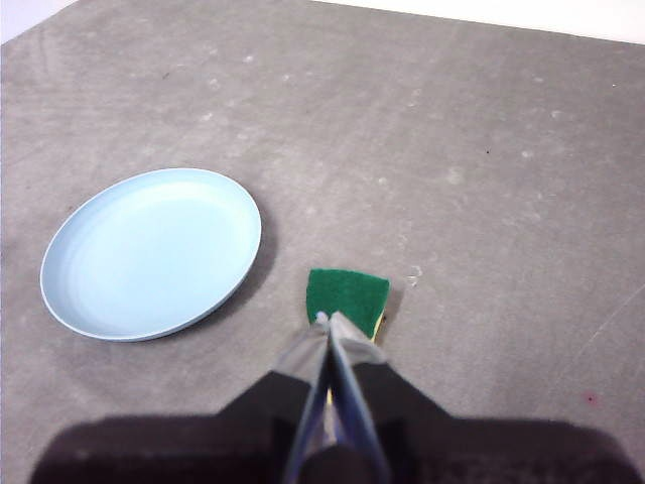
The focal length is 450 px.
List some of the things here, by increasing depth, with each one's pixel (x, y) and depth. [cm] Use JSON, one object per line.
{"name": "green sponge", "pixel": [361, 296], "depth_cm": 35.7}
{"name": "light blue plate", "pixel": [150, 255], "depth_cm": 43.7}

